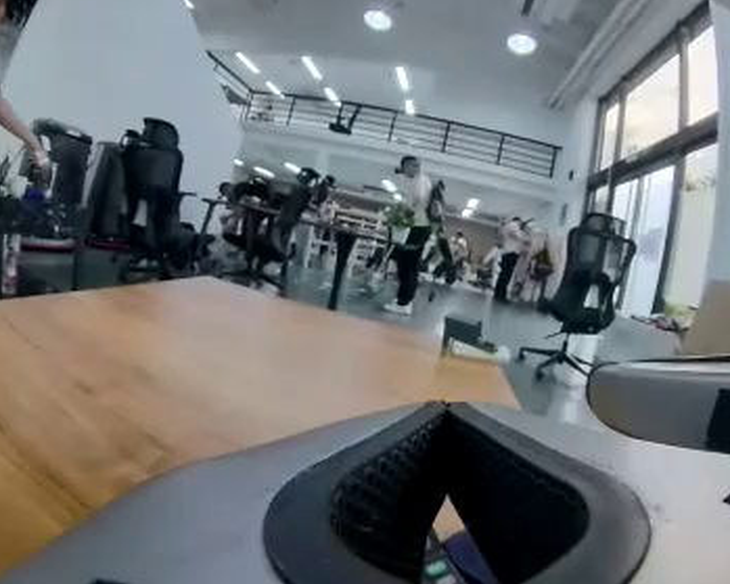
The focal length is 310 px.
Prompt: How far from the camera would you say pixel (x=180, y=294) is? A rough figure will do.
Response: Looks like 88 cm.

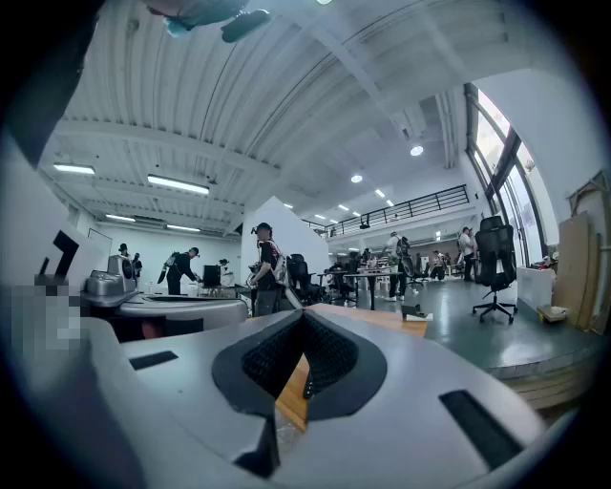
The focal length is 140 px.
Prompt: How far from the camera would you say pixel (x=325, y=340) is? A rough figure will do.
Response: Looks like 8 cm.

